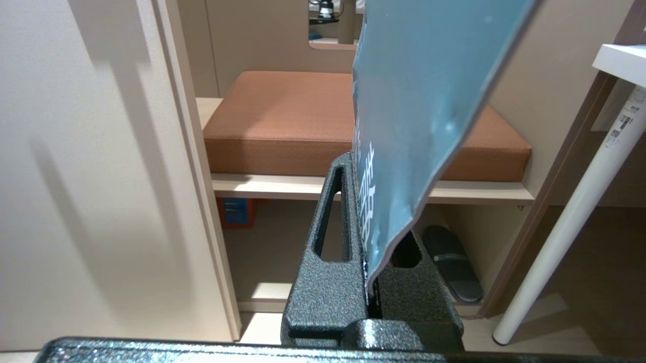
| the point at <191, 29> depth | 0.95 m |
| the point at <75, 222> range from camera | 0.57 m |
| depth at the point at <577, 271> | 1.04 m |
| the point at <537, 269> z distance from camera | 0.69 m |
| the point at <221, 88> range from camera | 1.05 m |
